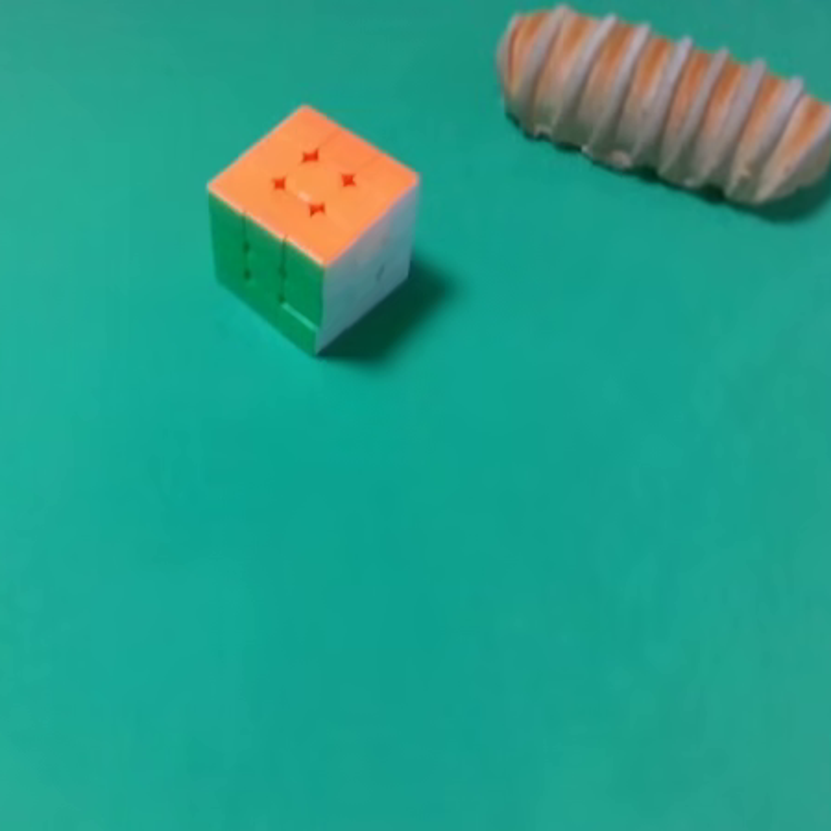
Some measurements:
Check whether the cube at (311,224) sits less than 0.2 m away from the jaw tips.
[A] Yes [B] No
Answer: [B]
